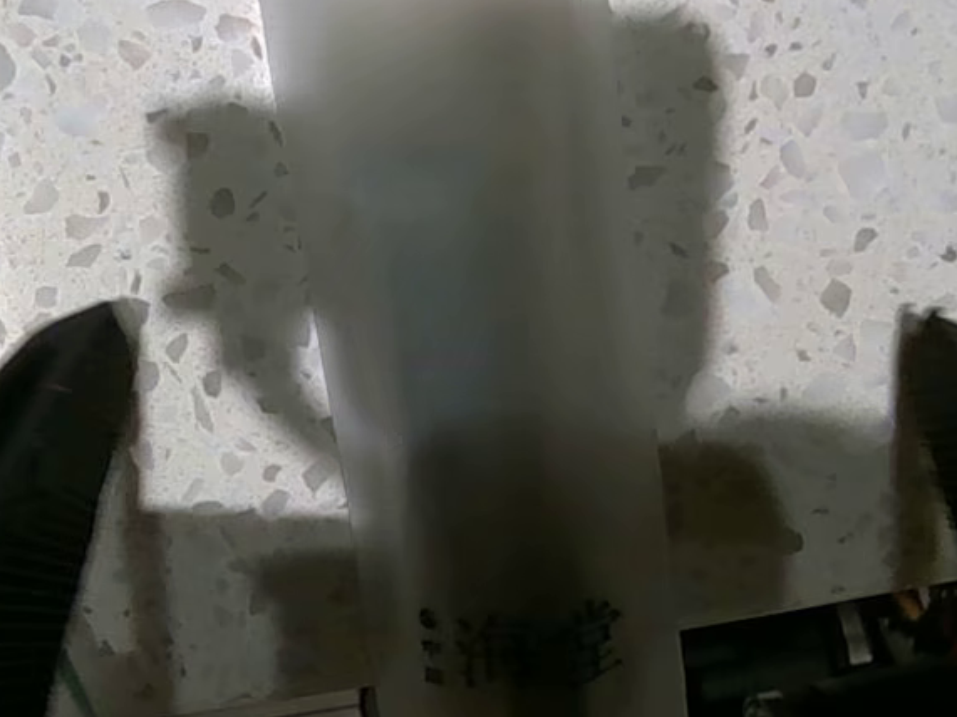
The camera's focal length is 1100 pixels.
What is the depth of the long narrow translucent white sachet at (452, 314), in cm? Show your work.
True size ≈ 3.7 cm
Endpoints: (317, 336), (640, 285)
Size in the image = √((640 − 317)² + (336 − 285)²) = 327 px
Depth = focal length × true size / size in the image = 1100 × 3.7 / 327 = 12.4 cm
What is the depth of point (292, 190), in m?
0.126
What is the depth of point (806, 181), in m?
0.127
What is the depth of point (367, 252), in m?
0.121
